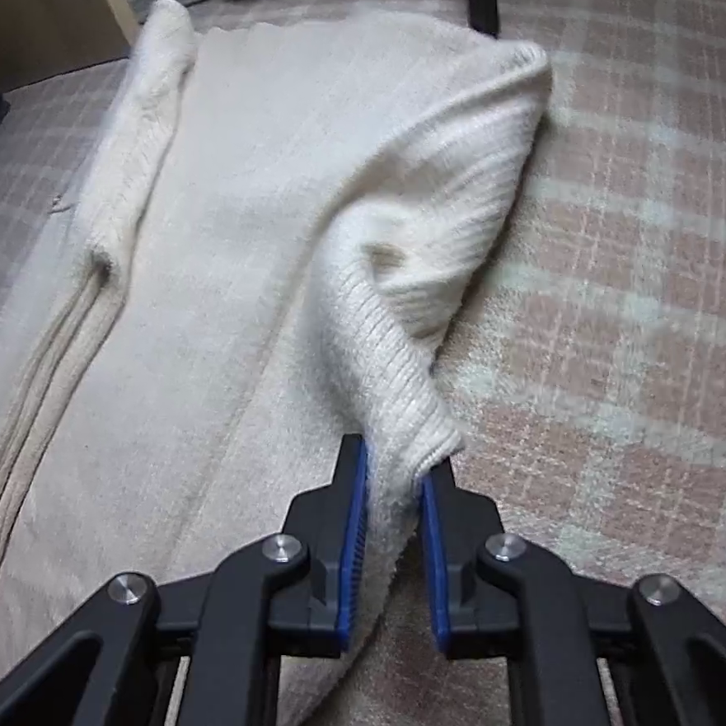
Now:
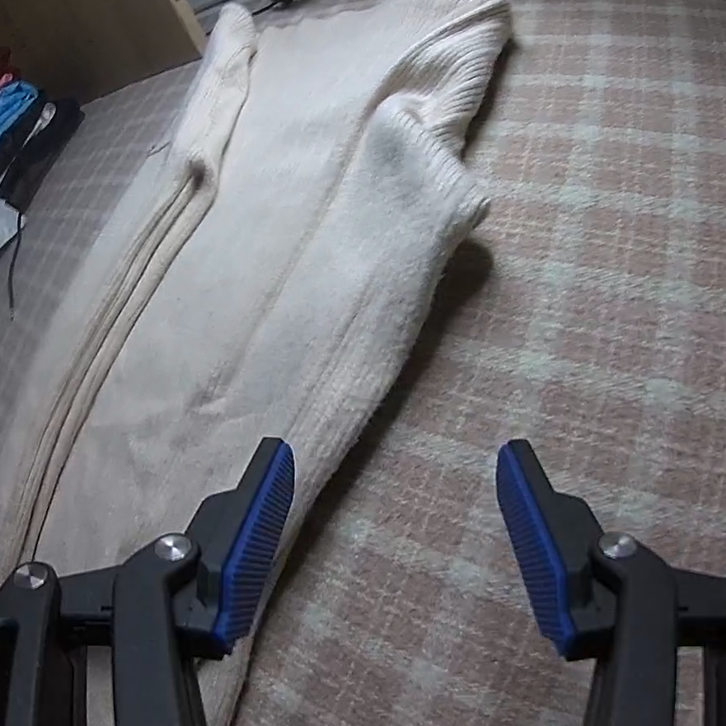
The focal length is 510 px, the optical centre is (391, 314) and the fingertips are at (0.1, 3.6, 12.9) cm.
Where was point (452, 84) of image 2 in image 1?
[458, 207]
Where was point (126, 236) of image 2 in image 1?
[23, 341]
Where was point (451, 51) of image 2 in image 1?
[462, 148]
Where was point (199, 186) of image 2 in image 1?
[105, 285]
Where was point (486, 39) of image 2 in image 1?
[515, 131]
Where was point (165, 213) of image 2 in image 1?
[64, 320]
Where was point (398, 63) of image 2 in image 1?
[379, 150]
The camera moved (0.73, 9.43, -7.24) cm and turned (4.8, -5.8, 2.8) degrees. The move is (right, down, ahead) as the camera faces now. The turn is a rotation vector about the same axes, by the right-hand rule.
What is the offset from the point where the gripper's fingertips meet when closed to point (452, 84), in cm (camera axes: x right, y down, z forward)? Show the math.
Same point in image 1: (458, 207)
Lens distortion: too large to triangulate
Depth by eye ≈ 24.8 cm
Right of the camera ≈ 3.2 cm
Down from the camera ≈ -12.1 cm
Offset = (right, down, depth) - fingertips = (3.2, -12.1, 24.8) - (0.1, 3.6, 12.9) = (3.1, -15.7, 11.9) cm
Between the fingers? no
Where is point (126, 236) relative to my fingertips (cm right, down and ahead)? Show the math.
Same point in image 1: (23, 341)
Lens distortion: too large to triangulate
Depth by eye ≈ 30.5 cm
Right of the camera ≈ -17.7 cm
Down from the camera ≈ -5.2 cm
Offset = (right, down, depth) - fingertips = (-17.7, -5.2, 30.5) - (0.1, 3.6, 12.9) = (-17.8, -8.8, 17.6) cm
Between the fingers? no
